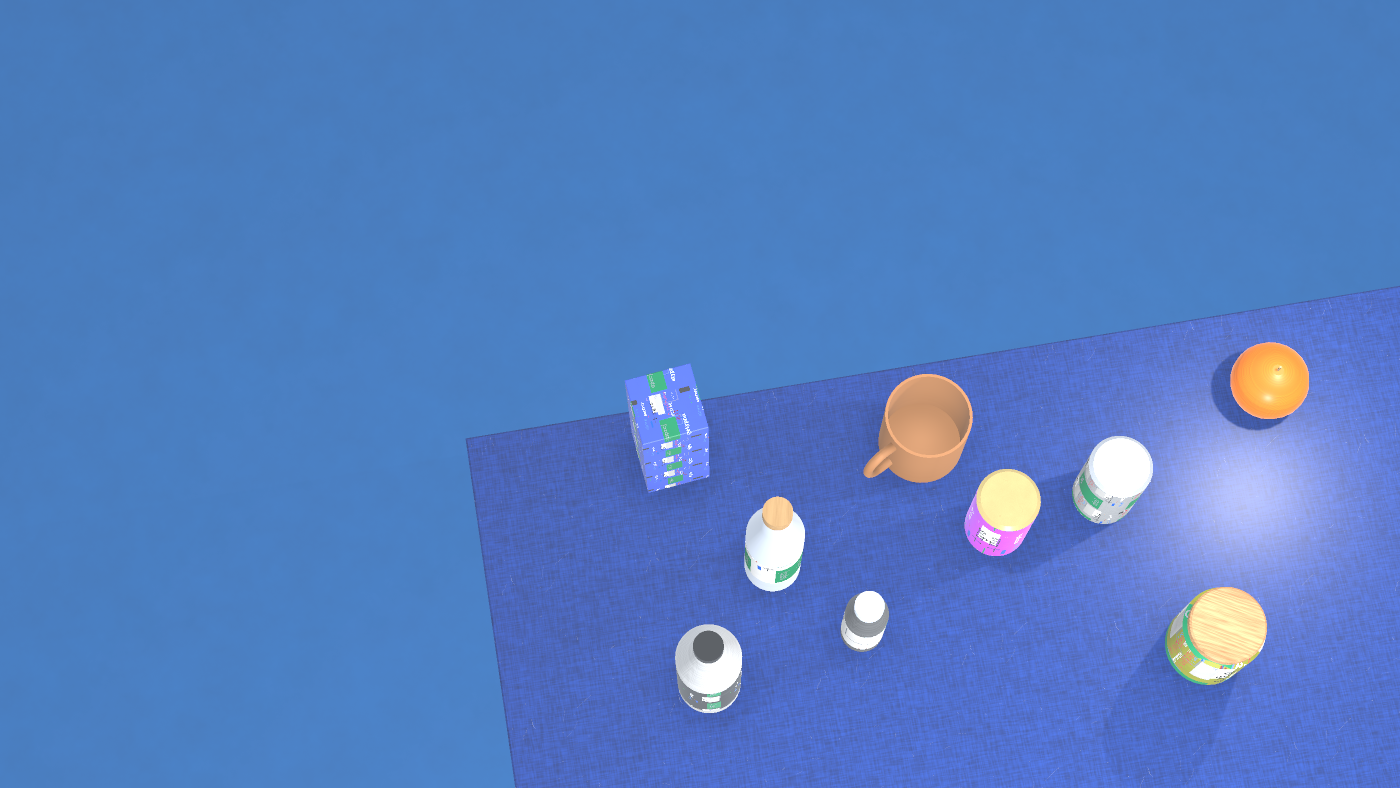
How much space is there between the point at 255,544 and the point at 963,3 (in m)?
1.408

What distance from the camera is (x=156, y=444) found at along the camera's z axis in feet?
11.016

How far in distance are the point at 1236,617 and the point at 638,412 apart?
25.06 inches

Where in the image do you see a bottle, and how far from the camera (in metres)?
(864, 621), 2.225 metres

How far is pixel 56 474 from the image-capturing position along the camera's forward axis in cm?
334.5

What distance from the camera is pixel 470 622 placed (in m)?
3.273

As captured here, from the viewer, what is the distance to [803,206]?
3.463 meters

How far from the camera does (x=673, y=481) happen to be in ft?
7.794

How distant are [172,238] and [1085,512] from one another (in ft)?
5.548

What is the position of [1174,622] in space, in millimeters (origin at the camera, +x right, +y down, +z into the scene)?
(494, 238, 2302)

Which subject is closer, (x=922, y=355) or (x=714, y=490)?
(x=714, y=490)

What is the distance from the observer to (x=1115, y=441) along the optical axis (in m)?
2.279

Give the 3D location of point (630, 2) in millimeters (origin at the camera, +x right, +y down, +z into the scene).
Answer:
(-112, -632, 3569)

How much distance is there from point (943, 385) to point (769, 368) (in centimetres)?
105.7

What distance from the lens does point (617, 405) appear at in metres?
3.370

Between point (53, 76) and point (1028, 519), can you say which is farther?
point (53, 76)

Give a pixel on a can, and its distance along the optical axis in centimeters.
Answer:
[1112, 479], 226.8 centimeters

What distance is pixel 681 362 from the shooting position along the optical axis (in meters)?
3.389

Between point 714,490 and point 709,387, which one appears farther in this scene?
point 709,387
